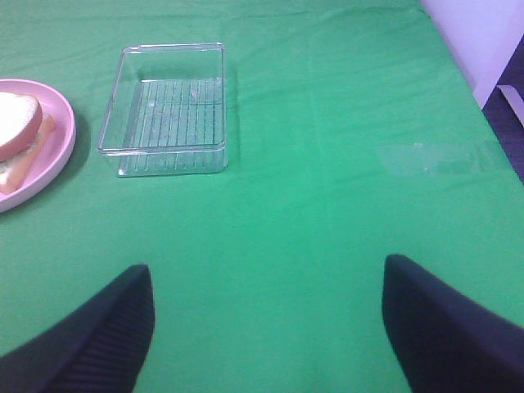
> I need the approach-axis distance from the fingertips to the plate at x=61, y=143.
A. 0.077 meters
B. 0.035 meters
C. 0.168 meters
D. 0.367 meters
D. 0.367 meters
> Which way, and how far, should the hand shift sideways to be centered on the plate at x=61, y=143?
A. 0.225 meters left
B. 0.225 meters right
A. 0.225 meters left
